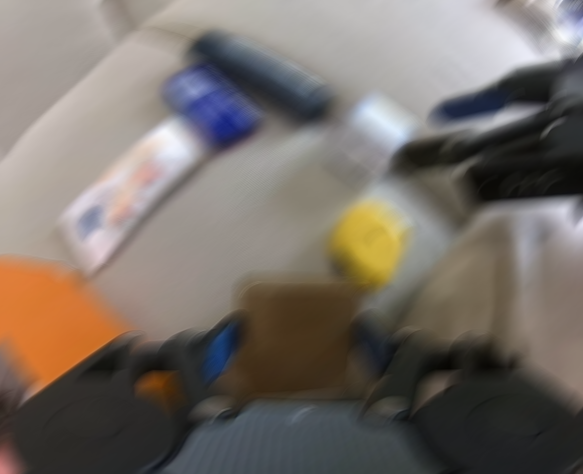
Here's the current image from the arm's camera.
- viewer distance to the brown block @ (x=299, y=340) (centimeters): 12.6
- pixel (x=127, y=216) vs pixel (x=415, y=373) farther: pixel (x=127, y=216)
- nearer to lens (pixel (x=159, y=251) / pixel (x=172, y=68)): pixel (x=159, y=251)
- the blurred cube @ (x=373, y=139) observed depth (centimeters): 20.0
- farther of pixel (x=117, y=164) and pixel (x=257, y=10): pixel (x=257, y=10)
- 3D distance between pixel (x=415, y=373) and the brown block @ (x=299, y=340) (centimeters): 6.3
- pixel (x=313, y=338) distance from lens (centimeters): 12.7
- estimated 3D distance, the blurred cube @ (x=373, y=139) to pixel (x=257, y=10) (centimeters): 21.6
